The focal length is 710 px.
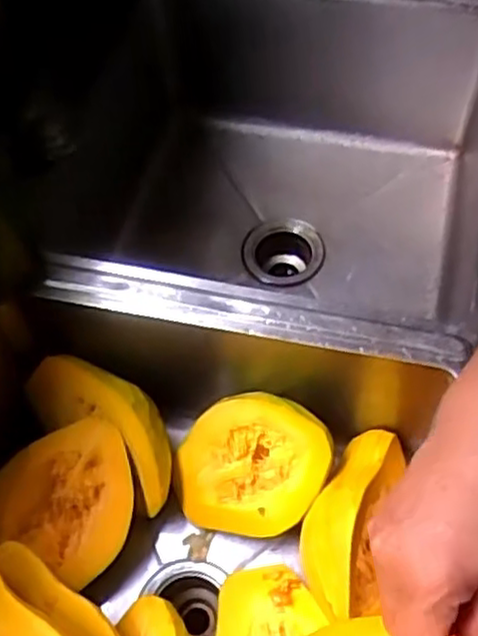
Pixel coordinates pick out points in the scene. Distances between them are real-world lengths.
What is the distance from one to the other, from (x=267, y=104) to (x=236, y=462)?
24.70 inches

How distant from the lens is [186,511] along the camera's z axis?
2.678 feet

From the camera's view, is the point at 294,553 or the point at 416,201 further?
the point at 416,201

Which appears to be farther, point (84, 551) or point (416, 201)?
point (416, 201)

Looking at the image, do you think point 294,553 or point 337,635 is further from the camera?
point 294,553

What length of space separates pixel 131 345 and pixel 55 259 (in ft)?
0.386

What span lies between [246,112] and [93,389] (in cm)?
57.9

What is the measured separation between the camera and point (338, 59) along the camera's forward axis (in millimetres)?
1093

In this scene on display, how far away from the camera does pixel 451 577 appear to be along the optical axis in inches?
12.32

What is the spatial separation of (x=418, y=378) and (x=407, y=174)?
22.36 inches

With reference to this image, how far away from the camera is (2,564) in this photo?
664mm

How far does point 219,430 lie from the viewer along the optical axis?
30.26 inches

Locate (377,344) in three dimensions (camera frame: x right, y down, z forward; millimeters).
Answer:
(132, 27, 662)

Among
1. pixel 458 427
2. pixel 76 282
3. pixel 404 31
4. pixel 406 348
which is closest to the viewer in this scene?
pixel 458 427

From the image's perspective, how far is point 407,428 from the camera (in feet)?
2.553

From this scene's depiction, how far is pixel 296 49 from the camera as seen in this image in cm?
104.9

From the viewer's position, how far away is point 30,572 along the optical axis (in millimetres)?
666

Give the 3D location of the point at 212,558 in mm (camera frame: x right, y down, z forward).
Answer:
(-31, 282, 804)

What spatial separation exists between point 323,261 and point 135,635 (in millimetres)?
583

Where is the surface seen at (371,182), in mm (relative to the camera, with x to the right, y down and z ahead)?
(215, -216, 1154)

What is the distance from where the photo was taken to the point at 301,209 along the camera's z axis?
1159 millimetres

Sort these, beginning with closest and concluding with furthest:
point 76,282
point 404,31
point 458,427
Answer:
point 458,427
point 76,282
point 404,31

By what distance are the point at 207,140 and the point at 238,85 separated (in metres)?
0.120
